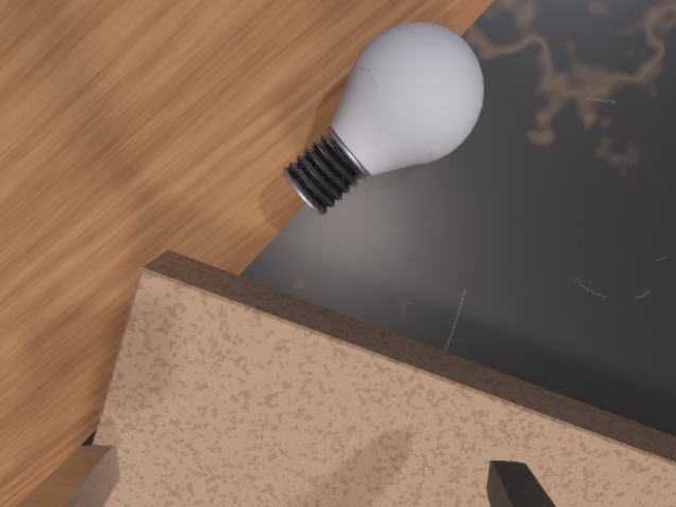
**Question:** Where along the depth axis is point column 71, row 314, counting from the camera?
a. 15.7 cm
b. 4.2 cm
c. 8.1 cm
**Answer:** a.

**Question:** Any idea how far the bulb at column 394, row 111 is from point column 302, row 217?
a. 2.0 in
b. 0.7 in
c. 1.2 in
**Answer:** a.

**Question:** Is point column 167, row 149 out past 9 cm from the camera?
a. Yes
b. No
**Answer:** a.

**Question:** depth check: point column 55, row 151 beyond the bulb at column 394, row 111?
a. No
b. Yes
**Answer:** b.

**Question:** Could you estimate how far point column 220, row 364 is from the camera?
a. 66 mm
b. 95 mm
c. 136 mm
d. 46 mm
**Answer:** c.

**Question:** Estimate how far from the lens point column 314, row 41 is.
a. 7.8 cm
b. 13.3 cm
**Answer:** b.

